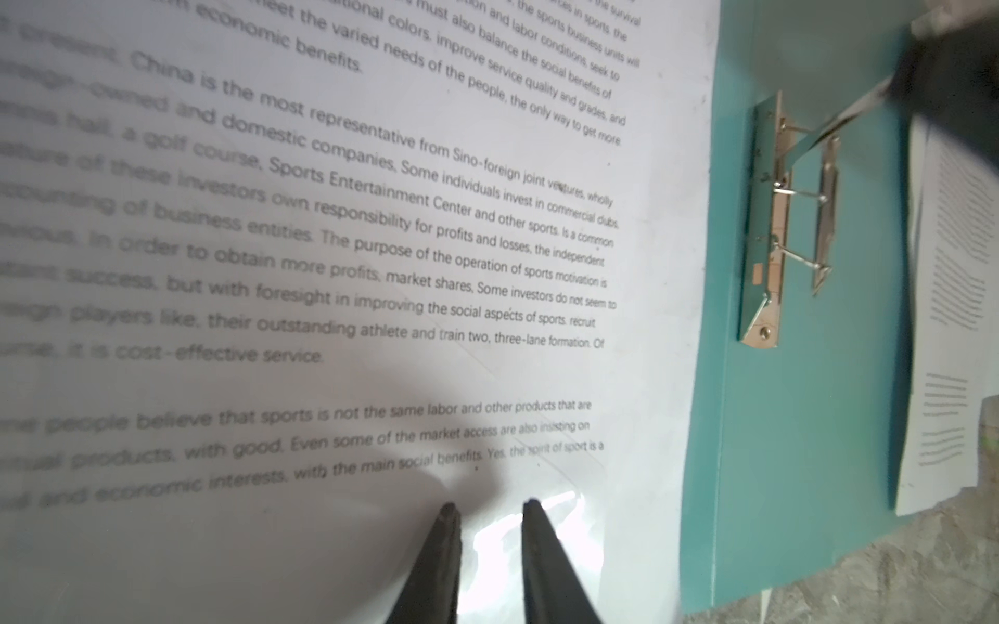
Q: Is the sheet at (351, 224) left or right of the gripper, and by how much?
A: 32 millimeters to the left, roughly.
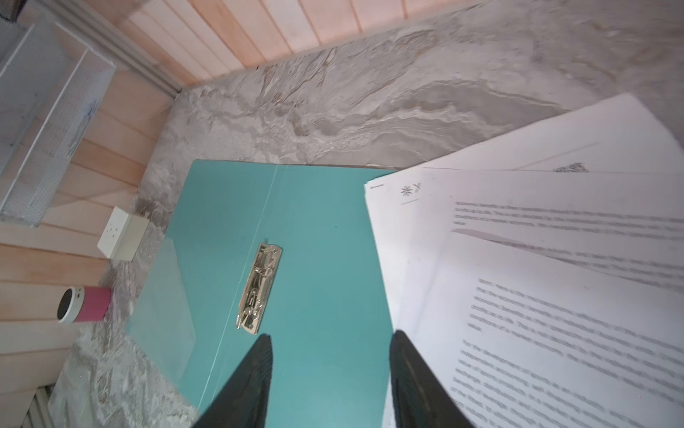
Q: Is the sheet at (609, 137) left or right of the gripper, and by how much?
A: 212 millimeters to the right, roughly.
